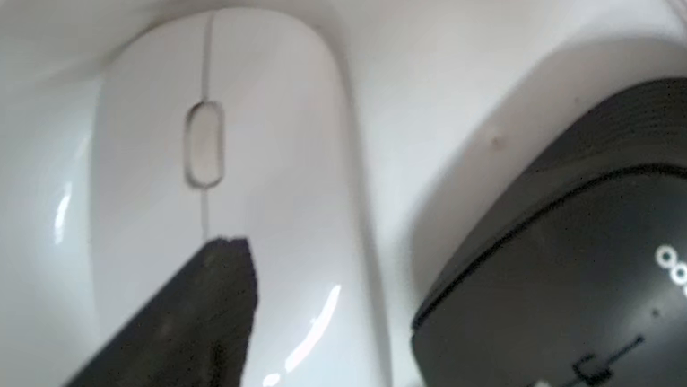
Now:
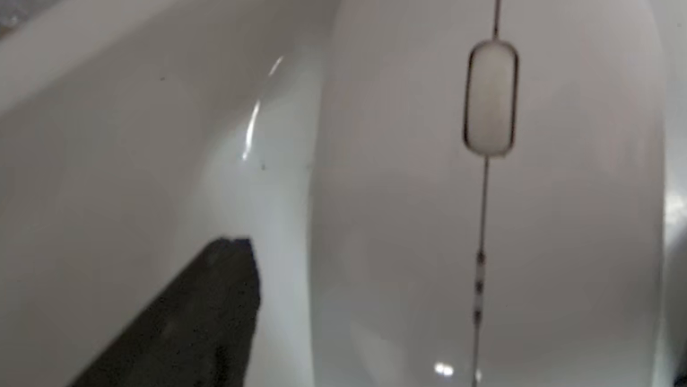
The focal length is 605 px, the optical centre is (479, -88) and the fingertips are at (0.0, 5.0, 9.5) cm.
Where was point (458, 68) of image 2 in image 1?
[179, 129]
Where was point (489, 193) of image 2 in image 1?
[209, 215]
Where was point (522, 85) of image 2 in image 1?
[226, 128]
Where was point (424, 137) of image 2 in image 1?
[159, 188]
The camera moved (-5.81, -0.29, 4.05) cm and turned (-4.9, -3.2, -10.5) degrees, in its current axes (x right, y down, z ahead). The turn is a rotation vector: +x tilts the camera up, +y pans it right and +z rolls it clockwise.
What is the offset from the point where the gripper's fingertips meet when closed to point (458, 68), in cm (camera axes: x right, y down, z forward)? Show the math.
Match in image 1: (179, 129)
Lens distortion: small
With the camera's turn undone = (179, 129) rotated by (4.9, 3.2, 10.5) degrees = (198, 16)
Shift in x = 198 − 458 = -260 px
Pixels from centre = 198 − 479 = -281 px
Depth = (focal length × move right − pixels from centre × move ahead) ÷ shift = (605 × (-5.81) − (-281) × 4.05) ÷ (-260) = (-3515.05 − (-1138.05)) ÷ (-260) = -2377 ÷ (-260) = 9.1 cm
Right of the camera ≈ -0.3 cm
Down from the camera ≈ 2.2 cm
Offset = (right, down, depth) − fingertips = (-0.3, 2.2, 9.1) − (0.0, 5.0, 9.5) = (-0.3, -2.8, -0.4) cm
Is that point where the fingertips would close? no
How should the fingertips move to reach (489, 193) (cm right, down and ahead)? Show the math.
Match in image 1: (209, 215)
Lens distortion: small
With the camera's turn undone = (209, 215) rotated by (4.9, 3.2, 10.5) degrees = (214, 99)
Shift in x = 214 − 489 = -275 px
Pixels from centre = 214 − 479 = -265 px
Depth = (focal length × move right − pixels from centre × move ahead) ÷ shift = (605 × (-5.81) − (-265) × 4.05) ÷ (-275) = (-3515.05 − (-1073.25)) ÷ (-275) = -2441.8 ÷ (-275) = 8.9 cm
Right of the camera ≈ 0.2 cm
Down from the camera ≈ 3.9 cm
Offset = (right, down, depth) − fingertips = (0.2, 3.9, 8.9) − (0.0, 5.0, 9.5) = (0.2, -1.1, -0.6) cm
Is that point where the fingertips would close? maybe
